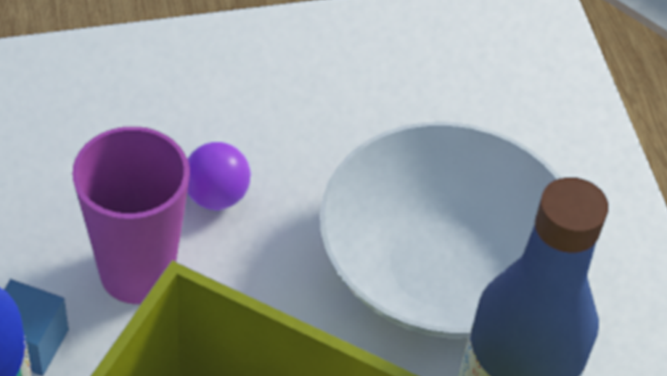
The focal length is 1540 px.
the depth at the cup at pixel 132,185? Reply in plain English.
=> The cup at pixel 132,185 appears at a camera distance of 90.0cm.
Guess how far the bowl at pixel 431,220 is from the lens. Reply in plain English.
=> The bowl at pixel 431,220 has a depth from the camera of 96.2cm.
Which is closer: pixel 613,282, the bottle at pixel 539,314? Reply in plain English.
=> In the depth comparison of pixel 613,282 and the bottle at pixel 539,314, the closer one is the bottle at pixel 539,314.
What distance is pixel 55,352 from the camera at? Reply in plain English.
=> From the viewpoint of this photo, pixel 55,352 is 88.7cm away.
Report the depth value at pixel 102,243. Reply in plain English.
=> In this image, the depth of pixel 102,243 is roughly 86.1cm.
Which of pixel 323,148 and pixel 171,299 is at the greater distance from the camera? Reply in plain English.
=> Between pixel 323,148 and pixel 171,299, the one lying at greater depth is pixel 323,148.
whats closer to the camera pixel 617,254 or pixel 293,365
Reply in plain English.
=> Out of pixel 617,254 and pixel 293,365, closest to the camera is pixel 293,365.
